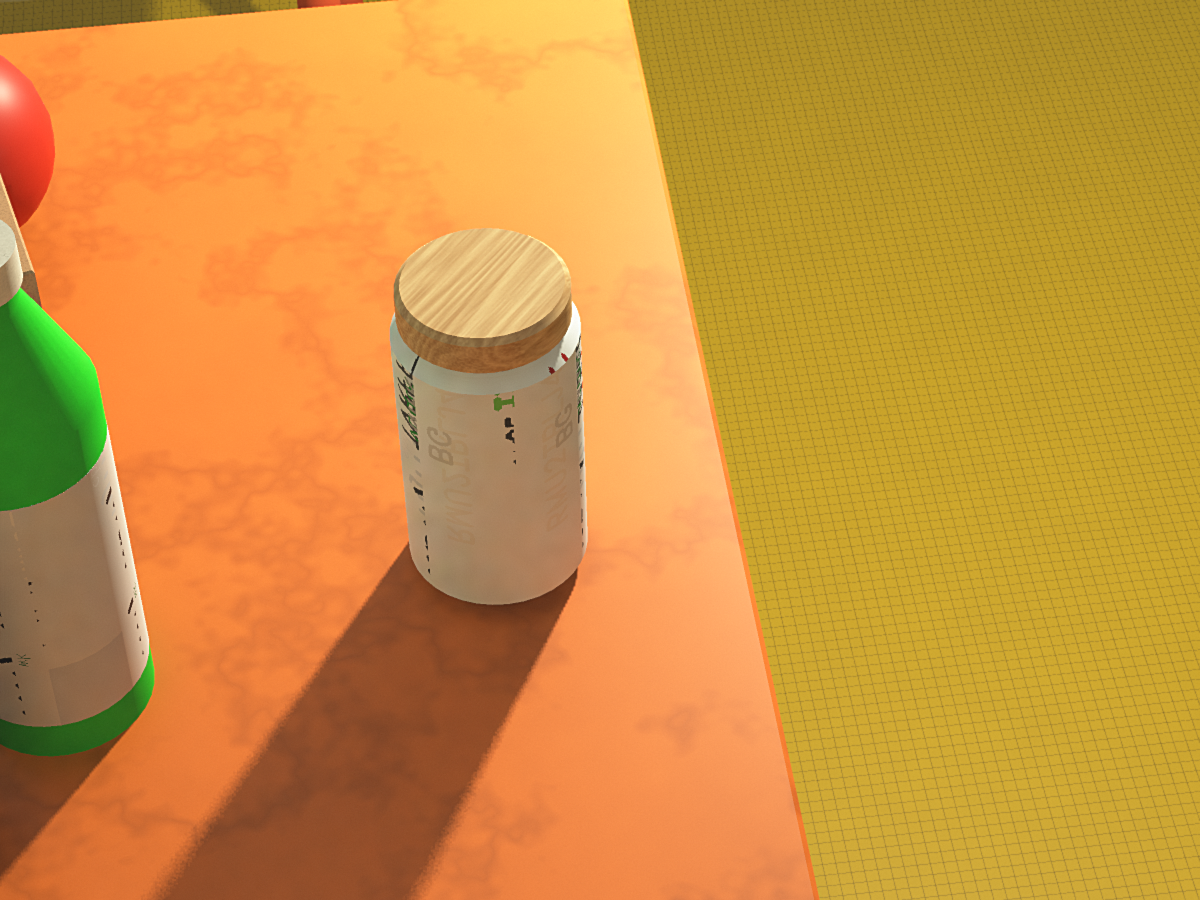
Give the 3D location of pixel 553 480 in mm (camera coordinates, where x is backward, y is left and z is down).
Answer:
(-947, 15, 10)

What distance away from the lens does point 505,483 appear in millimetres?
937

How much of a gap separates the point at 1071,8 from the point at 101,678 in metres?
1.783

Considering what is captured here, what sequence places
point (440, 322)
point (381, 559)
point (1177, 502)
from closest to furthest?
point (440, 322) → point (381, 559) → point (1177, 502)

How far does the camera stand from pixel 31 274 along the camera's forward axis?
3.165ft

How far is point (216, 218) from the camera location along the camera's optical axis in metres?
1.132

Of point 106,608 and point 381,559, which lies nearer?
point 106,608

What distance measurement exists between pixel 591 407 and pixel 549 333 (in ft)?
0.485

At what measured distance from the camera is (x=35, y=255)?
111.8 centimetres

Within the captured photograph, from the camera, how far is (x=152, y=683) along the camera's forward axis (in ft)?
3.149

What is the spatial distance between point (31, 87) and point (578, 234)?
0.704 feet

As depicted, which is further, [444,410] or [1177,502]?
[1177,502]

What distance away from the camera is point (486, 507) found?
944 mm

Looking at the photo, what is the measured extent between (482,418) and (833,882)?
1029 mm

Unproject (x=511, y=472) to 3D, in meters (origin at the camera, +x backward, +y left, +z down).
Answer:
(-0.934, 0.028, 0.007)

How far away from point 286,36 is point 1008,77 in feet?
4.474

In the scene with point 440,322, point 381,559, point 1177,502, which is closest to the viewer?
point 440,322

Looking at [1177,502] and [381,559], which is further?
[1177,502]

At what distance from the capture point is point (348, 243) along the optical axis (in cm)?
112.0

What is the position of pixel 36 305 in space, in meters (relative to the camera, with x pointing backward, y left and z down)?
(-0.855, 0.165, -0.042)

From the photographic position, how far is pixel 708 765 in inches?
36.75

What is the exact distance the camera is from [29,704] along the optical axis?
0.924m

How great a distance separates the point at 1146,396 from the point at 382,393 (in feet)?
4.080
